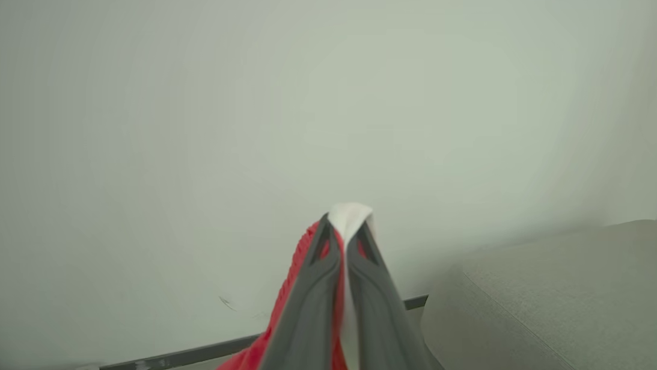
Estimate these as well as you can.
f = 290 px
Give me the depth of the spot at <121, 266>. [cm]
62.3 centimetres
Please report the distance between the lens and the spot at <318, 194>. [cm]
70.8 centimetres
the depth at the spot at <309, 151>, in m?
0.665 metres
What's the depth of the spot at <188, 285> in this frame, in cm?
68.5 centimetres
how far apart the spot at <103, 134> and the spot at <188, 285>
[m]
0.365 metres
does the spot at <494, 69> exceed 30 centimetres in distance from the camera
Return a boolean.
true
